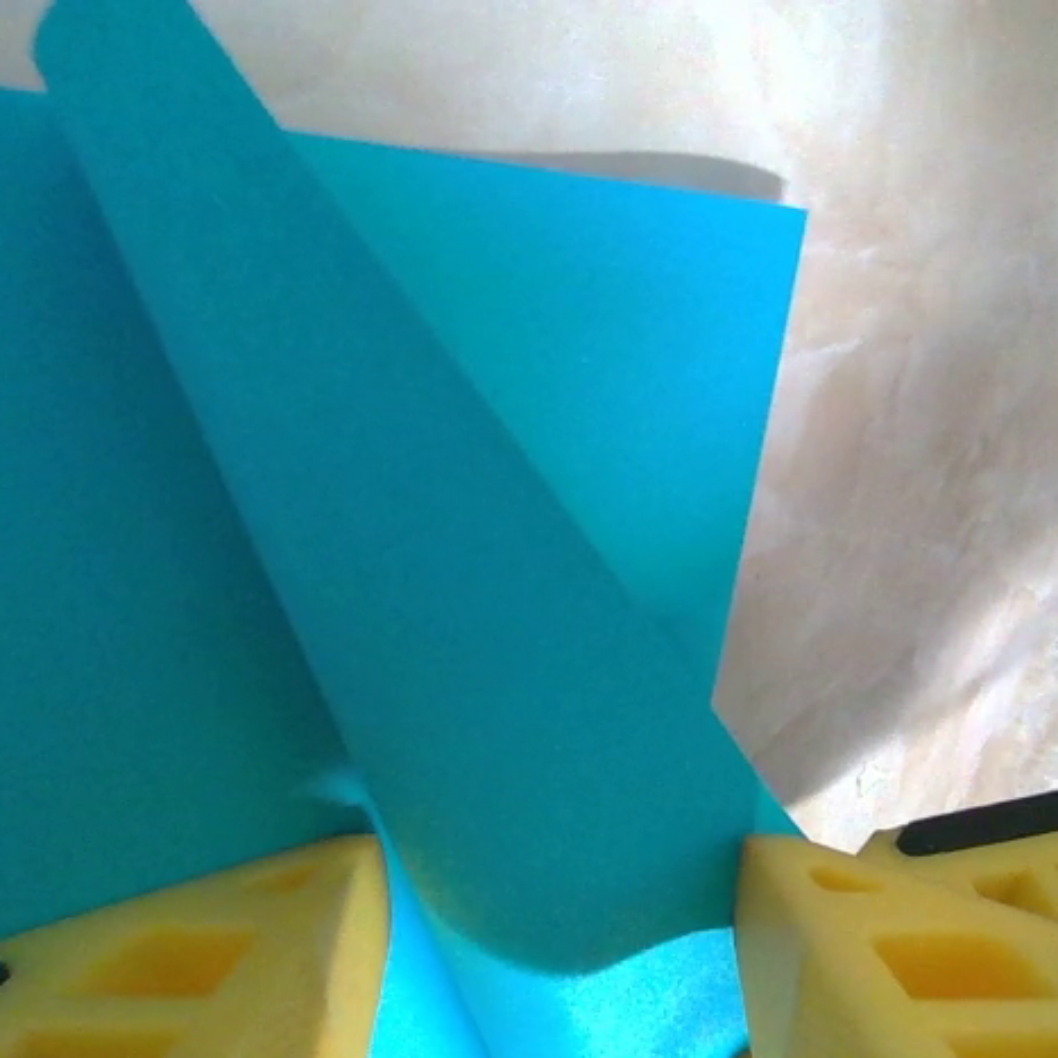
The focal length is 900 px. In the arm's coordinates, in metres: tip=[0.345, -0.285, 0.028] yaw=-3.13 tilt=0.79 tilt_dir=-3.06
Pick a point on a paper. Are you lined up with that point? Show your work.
Paper: at (16, 474)
Where the gripper would land if lowered vertically: (556, 876)
Offset right in the picture ≈ -0.037 m
Offset up in the picture ≈ 0.049 m
Picture right, in the arm's axes = (cos(yaw), sin(yaw)) = (cos(-3.13), sin(-3.13)) = (-1.000, -0.012)
Picture up, in the arm's axes = (-sin(yaw), cos(yaw)) = (0.012, -1.000)
Move = offset right × picture right + offset up × picture up = -0.037 × (-1.000, -0.012) + 0.049 × (0.012, -1.000) = (0.038, -0.049) m
Goal = tip + move = (0.345, -0.285) + (0.038, -0.049) = (0.383, -0.334) m
Length of the move = √(0.038² + (-0.049)²) = 0.062 m
Lined up (within 0.02 m)? 0.062 ≥ 0.02, so no
